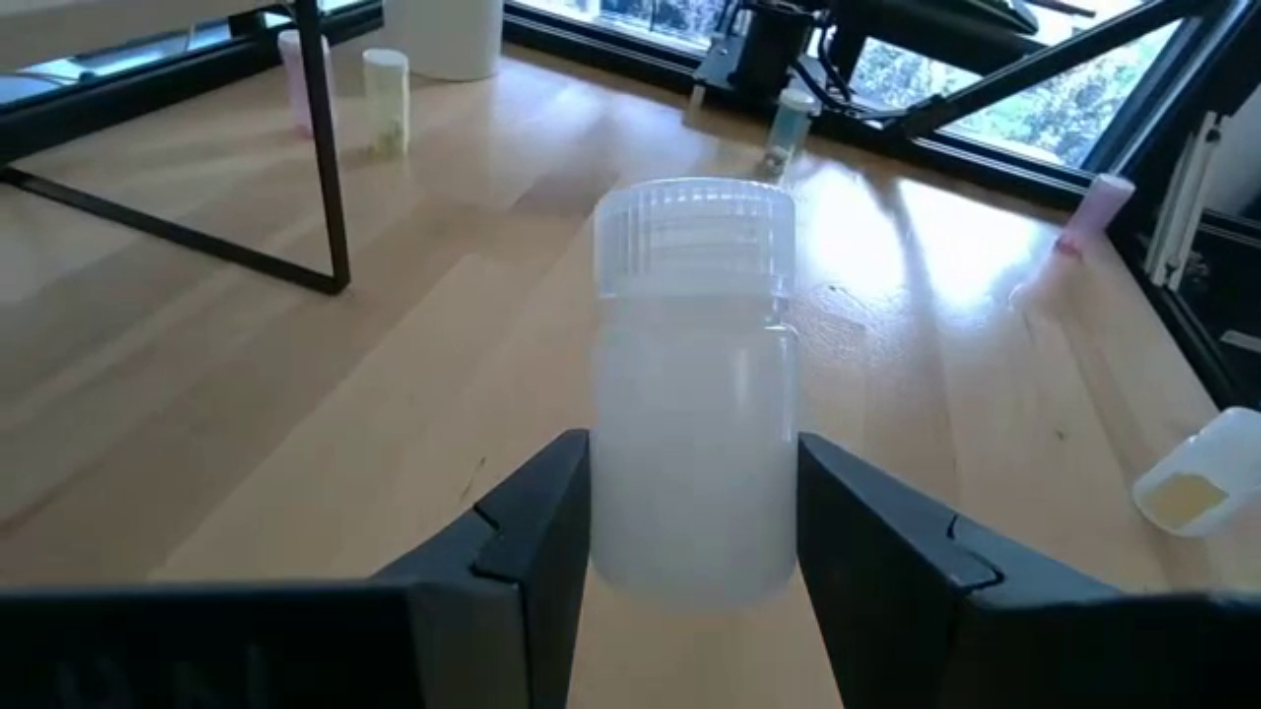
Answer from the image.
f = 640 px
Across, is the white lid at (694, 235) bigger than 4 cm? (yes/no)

No

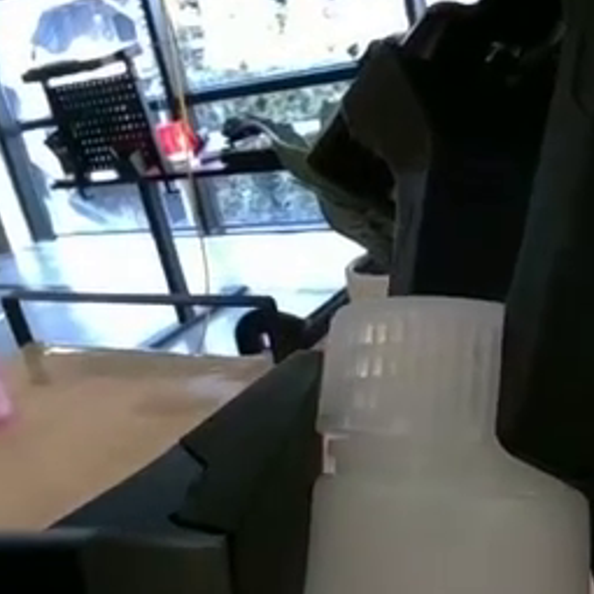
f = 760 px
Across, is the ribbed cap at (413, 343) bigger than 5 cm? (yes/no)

No

